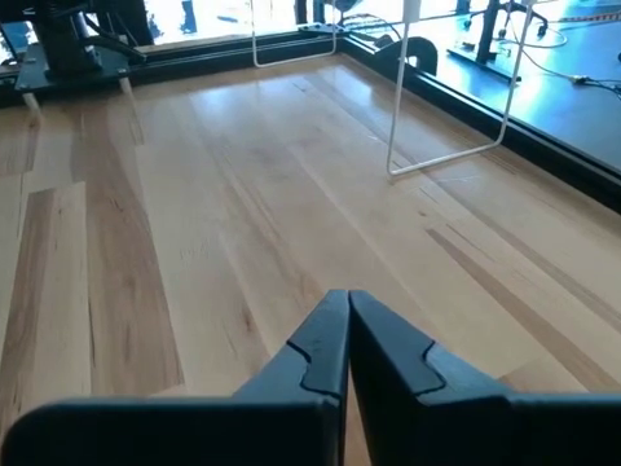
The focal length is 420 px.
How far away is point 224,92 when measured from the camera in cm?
51.7

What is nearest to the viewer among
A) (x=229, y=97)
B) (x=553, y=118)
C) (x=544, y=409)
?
(x=544, y=409)

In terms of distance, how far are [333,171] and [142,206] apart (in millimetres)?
159

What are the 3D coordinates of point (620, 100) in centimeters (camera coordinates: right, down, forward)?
(187.1, -80.1, 251.5)

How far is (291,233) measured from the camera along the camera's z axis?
302 millimetres

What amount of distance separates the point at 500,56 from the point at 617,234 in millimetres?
3424

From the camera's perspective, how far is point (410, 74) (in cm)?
50.3

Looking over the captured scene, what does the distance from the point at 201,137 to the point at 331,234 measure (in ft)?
0.652

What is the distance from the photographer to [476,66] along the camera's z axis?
9.965 ft

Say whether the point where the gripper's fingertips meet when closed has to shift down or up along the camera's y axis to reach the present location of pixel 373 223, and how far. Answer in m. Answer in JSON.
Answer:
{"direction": "up", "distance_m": 0.026}

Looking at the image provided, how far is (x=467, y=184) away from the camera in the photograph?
0.345 metres

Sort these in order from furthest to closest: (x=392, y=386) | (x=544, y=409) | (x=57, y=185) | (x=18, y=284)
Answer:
1. (x=57, y=185)
2. (x=18, y=284)
3. (x=392, y=386)
4. (x=544, y=409)

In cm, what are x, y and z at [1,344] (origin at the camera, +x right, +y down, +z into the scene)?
(-17.0, 6.2, 23.2)

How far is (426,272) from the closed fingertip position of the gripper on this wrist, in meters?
0.171

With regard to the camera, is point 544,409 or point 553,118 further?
point 553,118

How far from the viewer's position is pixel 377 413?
78 millimetres

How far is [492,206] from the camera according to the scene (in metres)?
0.322

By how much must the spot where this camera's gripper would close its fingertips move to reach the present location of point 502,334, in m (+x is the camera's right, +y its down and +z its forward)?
(0.094, 0.037, 0.120)

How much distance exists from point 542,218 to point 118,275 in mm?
300

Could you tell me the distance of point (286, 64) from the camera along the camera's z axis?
1.954 feet

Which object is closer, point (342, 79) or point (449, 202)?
point (449, 202)

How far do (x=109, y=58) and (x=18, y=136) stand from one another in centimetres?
17.0

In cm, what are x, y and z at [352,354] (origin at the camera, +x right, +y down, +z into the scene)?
(0.9, 2.6, 9.1)

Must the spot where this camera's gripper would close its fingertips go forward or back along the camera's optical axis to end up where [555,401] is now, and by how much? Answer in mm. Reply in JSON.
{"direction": "back", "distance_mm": 74}

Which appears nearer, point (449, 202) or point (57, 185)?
point (449, 202)

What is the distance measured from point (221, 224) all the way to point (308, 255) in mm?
73

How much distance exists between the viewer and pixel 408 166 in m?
0.369
